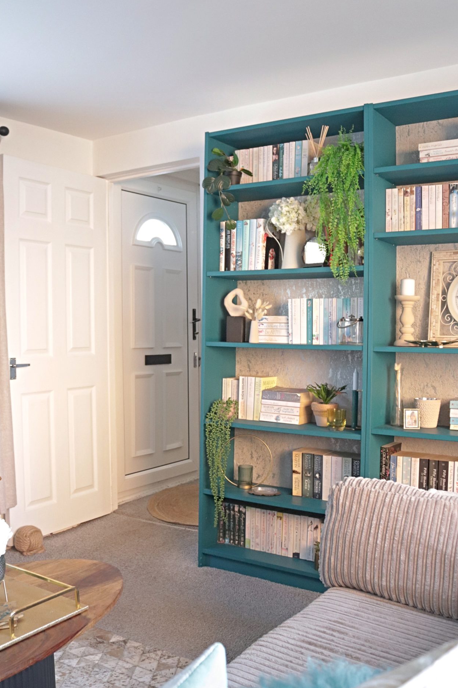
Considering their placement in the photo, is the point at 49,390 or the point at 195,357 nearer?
the point at 49,390

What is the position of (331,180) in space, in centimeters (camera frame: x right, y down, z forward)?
(48, -76, 304)

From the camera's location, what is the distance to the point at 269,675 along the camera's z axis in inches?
58.8

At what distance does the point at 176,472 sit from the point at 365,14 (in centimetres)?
375

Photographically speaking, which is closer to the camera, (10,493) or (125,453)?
(10,493)

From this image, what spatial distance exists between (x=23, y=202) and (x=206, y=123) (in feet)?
3.89

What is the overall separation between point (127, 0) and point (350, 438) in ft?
6.82

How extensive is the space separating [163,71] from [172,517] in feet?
8.99

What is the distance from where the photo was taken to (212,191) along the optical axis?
3.44 m

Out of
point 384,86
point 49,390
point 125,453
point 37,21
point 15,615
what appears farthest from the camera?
point 125,453

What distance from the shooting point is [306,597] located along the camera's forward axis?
10.2ft

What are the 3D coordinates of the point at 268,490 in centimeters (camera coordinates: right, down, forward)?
(21, 79, 347)

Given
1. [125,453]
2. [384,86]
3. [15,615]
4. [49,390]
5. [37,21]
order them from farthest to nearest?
[125,453] > [49,390] > [384,86] > [37,21] > [15,615]

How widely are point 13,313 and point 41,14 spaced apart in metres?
1.75

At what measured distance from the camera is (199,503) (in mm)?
3511

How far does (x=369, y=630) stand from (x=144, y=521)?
2.80 m

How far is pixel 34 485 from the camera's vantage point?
3.93 m

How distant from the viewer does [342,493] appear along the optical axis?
2.06 meters

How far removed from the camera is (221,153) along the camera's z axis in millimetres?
3428

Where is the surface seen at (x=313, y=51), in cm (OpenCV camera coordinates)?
(38, -133, 298)

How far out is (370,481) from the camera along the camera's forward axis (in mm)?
2053

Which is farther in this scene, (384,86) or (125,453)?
(125,453)

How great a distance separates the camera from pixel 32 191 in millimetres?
3923
